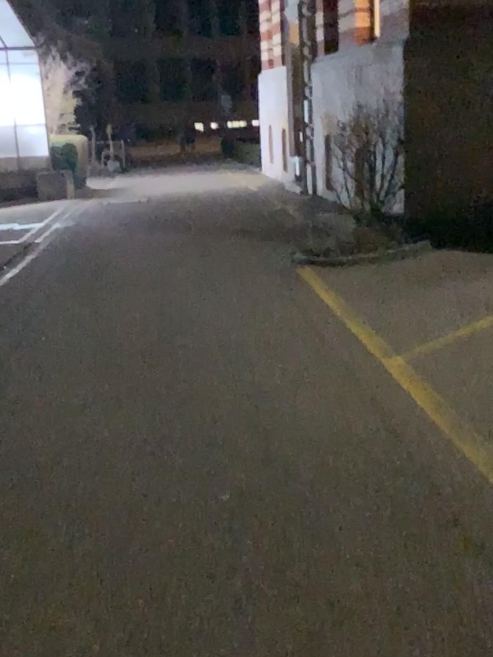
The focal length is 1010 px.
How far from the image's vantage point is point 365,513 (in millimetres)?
3981

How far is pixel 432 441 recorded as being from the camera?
4.74 m

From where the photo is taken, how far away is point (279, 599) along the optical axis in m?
3.30

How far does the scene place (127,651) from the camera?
3.02m

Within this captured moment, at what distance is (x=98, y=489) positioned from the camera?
176 inches

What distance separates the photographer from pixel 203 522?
4.01m

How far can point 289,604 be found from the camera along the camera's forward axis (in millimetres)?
3261

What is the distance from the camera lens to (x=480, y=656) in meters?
2.84
